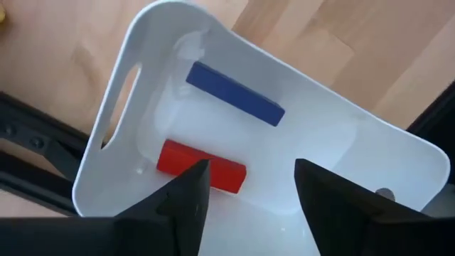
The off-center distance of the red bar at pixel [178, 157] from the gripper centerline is 5.4 cm to the left.
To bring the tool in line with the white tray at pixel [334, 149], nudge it right.
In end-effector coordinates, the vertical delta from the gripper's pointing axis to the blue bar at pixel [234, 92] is 2.1 cm up.
